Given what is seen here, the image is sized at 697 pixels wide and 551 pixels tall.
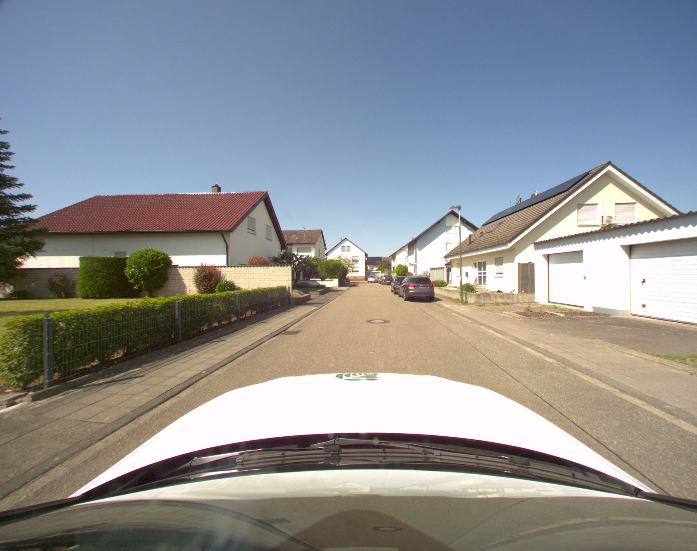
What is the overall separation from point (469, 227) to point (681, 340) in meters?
39.0

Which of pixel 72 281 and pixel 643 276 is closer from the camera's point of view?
pixel 643 276

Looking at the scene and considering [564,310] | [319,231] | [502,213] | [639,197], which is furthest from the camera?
[319,231]

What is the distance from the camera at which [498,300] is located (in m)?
12.8

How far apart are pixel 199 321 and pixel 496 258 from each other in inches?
698

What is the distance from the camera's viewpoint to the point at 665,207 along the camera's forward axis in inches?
571

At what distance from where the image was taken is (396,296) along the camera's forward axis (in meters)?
19.0

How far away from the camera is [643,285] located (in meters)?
8.04

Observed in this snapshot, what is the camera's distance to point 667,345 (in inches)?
208

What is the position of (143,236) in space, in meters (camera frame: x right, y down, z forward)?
(-13.69, -2.44, 17.00)

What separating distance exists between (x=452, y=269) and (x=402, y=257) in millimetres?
43190

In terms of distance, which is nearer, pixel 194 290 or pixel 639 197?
pixel 194 290

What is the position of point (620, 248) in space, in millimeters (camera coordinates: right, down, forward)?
(8711, -827, 8497)

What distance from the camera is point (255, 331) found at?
7.24 metres

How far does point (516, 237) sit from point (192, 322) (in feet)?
52.5

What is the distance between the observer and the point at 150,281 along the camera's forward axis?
514 inches

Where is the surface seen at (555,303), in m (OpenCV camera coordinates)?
(8.74, 1.25, 11.28)

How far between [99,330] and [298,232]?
47.5 metres

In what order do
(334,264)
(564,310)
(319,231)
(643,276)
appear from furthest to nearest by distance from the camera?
(319,231) → (334,264) → (564,310) → (643,276)

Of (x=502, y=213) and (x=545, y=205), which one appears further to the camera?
(x=502, y=213)

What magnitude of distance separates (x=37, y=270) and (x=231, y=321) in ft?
46.9

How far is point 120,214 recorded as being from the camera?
18645mm

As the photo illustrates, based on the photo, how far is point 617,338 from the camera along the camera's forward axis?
5.84m
